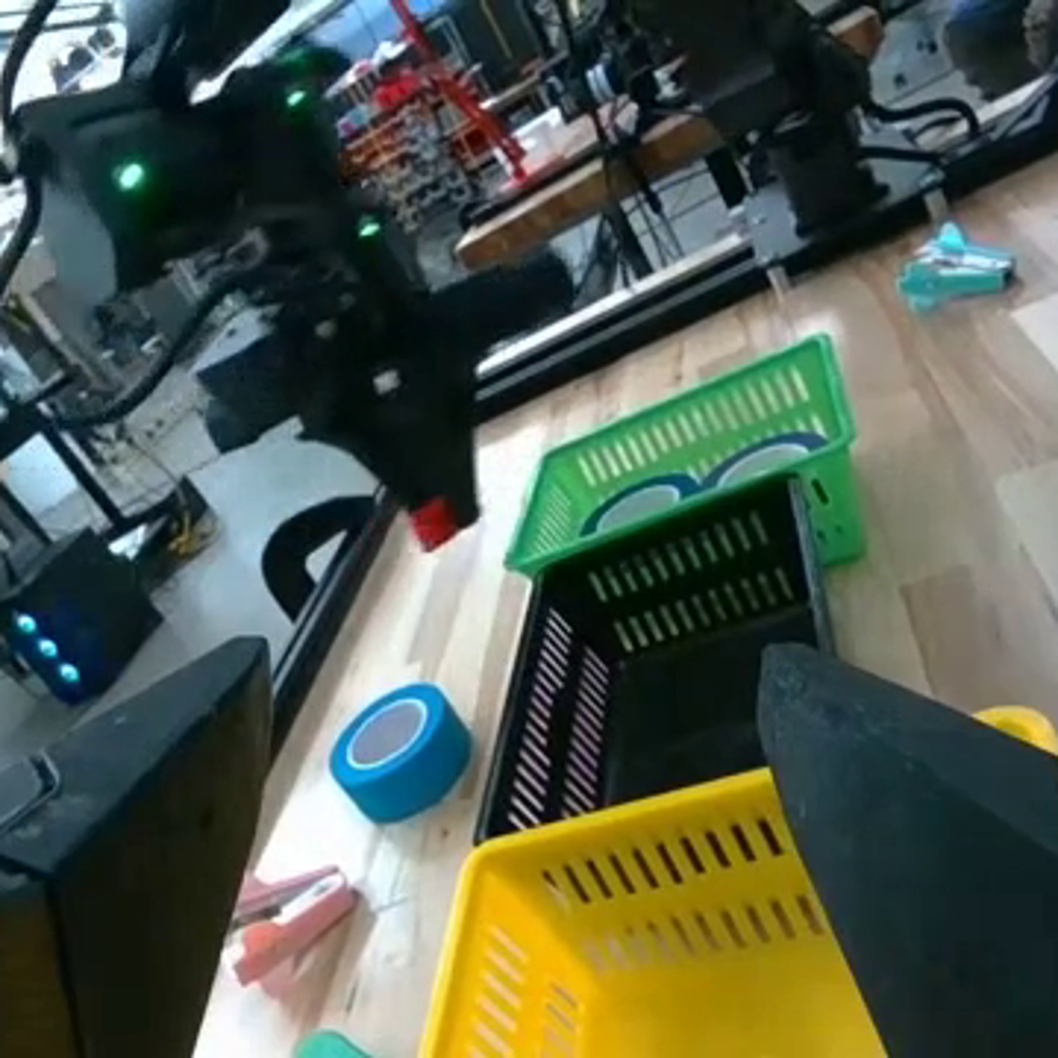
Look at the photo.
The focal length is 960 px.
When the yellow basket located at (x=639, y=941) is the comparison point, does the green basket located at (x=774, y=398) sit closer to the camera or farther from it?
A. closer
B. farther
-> B. farther
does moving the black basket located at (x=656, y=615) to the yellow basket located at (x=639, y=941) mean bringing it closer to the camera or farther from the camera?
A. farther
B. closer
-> B. closer
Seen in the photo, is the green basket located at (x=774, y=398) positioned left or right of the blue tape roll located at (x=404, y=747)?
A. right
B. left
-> A. right
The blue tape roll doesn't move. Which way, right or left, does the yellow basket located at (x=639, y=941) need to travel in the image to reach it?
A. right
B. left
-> B. left
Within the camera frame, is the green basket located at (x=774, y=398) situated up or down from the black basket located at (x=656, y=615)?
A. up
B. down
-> A. up
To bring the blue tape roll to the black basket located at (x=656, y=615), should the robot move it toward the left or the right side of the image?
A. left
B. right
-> B. right
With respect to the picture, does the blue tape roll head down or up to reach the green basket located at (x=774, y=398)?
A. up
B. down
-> A. up
